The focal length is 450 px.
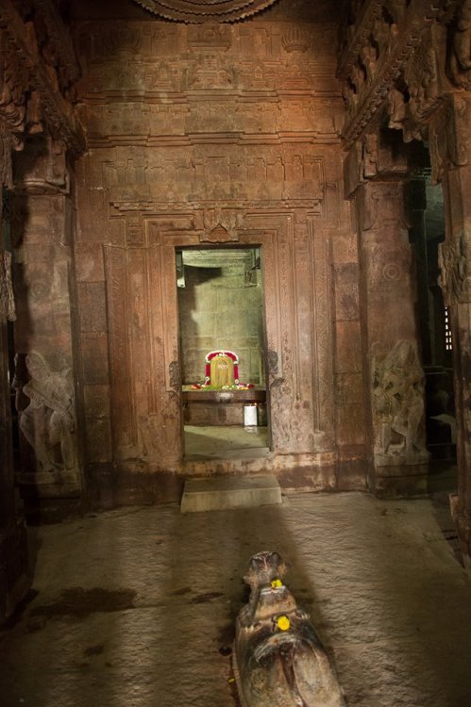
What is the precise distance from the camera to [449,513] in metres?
4.94

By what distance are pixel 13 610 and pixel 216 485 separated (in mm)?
2580

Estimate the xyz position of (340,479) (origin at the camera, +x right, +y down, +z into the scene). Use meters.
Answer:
(1.36, 1.63, 5.86)

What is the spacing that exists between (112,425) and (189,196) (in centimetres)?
308

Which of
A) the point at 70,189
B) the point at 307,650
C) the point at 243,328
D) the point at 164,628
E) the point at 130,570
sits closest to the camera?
the point at 307,650

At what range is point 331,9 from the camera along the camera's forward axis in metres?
5.68

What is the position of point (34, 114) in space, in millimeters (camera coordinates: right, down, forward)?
(-1810, -2154, 4070)

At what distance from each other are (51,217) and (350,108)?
3778mm

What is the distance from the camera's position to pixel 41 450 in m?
5.22

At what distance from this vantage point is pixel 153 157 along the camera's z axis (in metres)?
5.75

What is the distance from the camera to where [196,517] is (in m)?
5.12

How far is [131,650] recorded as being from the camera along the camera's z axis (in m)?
2.97

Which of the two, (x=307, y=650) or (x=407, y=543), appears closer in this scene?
(x=307, y=650)

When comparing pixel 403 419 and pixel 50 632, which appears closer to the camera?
pixel 50 632

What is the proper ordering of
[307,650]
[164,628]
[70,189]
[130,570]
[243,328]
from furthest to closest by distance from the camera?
[243,328]
[70,189]
[130,570]
[164,628]
[307,650]

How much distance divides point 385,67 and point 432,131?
834mm

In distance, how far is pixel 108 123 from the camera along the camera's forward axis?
5652mm

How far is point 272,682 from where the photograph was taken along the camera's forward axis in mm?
2150

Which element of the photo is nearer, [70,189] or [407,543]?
[407,543]

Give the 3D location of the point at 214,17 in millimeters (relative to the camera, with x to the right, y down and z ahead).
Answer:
(-256, -4155, 5582)

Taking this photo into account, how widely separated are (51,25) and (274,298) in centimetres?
365

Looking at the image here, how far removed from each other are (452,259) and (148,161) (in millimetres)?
3918

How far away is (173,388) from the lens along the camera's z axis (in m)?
5.87
